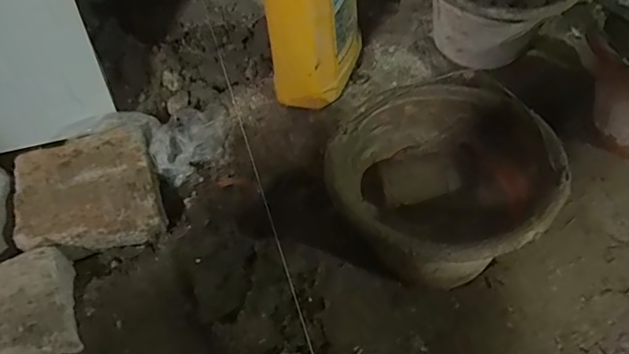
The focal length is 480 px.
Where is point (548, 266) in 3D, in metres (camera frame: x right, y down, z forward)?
(0.301, 0.115, 0.620)

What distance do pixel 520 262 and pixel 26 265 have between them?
25.82 inches

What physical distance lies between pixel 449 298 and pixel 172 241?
386 millimetres

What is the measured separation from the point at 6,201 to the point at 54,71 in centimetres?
48.0

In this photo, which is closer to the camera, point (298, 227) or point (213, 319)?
point (213, 319)

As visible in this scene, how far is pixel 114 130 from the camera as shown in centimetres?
80.6

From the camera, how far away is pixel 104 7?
1266mm

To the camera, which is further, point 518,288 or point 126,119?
point 126,119

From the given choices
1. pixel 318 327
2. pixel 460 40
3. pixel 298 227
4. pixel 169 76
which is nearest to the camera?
pixel 318 327

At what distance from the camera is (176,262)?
2.153ft

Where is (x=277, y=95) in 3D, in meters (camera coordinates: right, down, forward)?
(-0.063, -0.141, 0.837)

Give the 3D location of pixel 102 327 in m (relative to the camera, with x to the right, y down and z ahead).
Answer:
(-0.269, 0.190, 0.612)

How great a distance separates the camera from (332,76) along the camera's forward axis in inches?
31.22

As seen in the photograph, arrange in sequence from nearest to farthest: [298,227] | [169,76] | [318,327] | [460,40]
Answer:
[318,327] → [298,227] → [460,40] → [169,76]

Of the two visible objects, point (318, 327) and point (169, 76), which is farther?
point (169, 76)

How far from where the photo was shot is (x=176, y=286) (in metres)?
0.630

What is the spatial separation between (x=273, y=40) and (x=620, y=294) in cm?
59.1

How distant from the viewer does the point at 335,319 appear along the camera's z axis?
59.1cm

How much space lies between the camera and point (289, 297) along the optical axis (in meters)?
0.604

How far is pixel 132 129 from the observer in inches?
31.73

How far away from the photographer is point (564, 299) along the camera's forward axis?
594mm

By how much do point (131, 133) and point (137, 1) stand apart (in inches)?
25.80

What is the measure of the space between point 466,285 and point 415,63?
434mm
